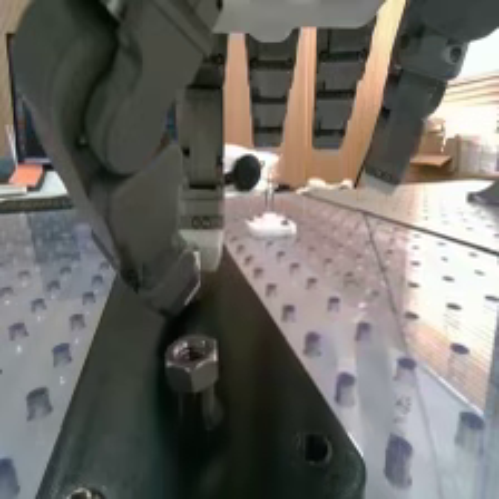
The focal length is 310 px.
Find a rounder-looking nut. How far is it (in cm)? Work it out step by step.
Pixel: (190, 361)
Edge pixels: (191, 335), (191, 390)
Size in pixels = 390 - 335 = 55 px
Physical size ≈ 1.4 cm
Depth = focal length * physical size / size in pixels = 310 * 1.4 / 55 = 7.9 cm
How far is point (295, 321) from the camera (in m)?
0.140
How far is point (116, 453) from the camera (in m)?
0.071
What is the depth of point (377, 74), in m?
3.059
